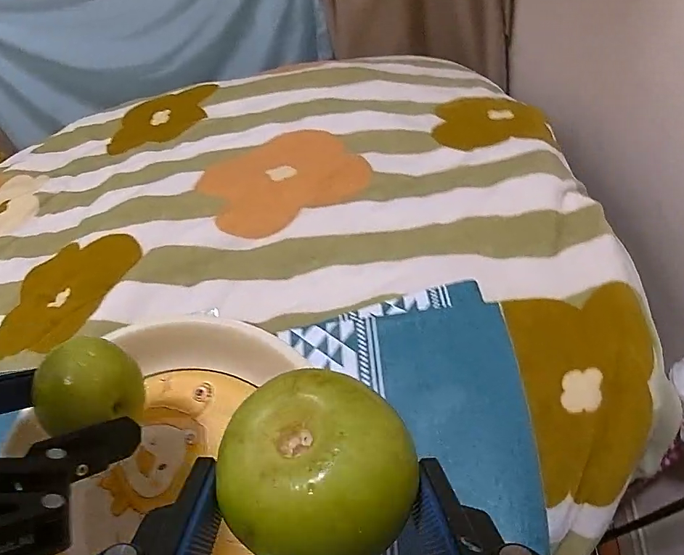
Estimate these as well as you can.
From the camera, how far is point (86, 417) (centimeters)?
The depth is 15.9 centimeters.
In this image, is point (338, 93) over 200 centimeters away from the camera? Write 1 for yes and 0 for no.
0
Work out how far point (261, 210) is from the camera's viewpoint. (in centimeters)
It's 66.8 centimeters away.
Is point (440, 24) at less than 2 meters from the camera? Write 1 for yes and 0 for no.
1
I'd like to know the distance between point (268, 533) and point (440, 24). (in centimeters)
Close to 138.6 centimeters.
